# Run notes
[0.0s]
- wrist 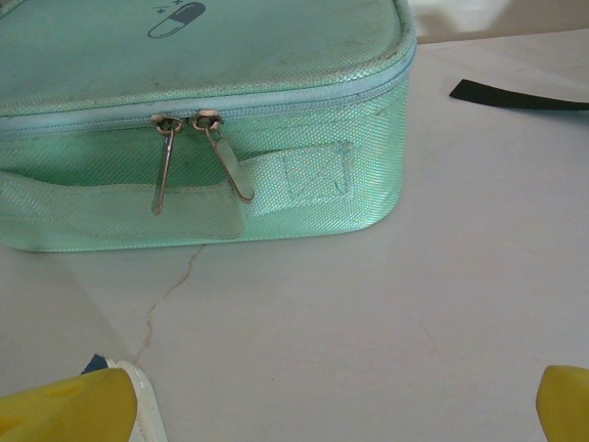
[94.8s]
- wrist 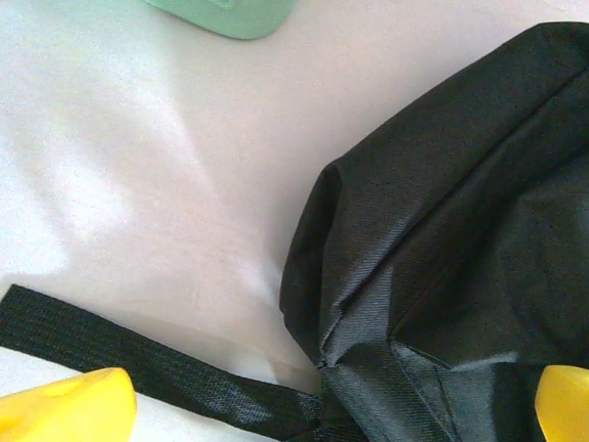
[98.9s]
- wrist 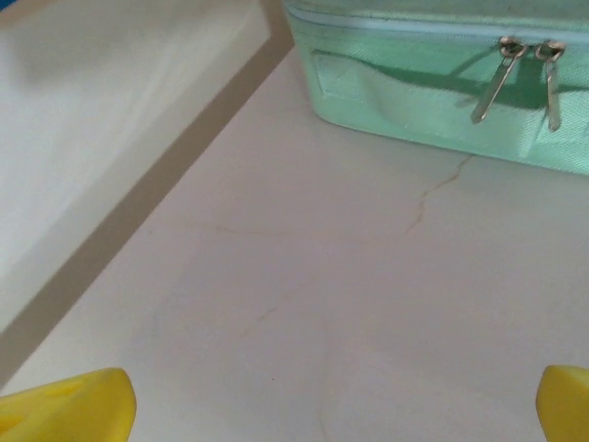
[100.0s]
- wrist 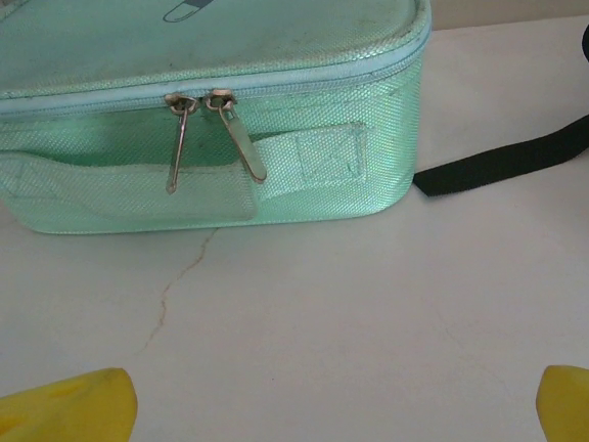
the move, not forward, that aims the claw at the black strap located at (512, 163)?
The move is 104 mm right and 7 mm up.
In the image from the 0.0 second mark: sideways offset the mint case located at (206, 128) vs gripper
51 mm left.
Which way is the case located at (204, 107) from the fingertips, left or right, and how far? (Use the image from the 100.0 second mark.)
Approximately 53 mm left.
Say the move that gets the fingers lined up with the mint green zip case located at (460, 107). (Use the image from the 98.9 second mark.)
Just 67 mm right and 39 mm up.
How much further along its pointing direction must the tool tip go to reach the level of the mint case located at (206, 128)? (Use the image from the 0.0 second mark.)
About 94 mm, forward only.
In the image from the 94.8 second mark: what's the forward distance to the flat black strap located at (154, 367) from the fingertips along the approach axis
Roughly 72 mm.
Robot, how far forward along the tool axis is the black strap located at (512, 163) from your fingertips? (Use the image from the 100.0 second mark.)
Around 162 mm to go.
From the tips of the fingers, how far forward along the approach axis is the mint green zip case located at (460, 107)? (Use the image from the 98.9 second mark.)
Roughly 156 mm ahead of the tips.
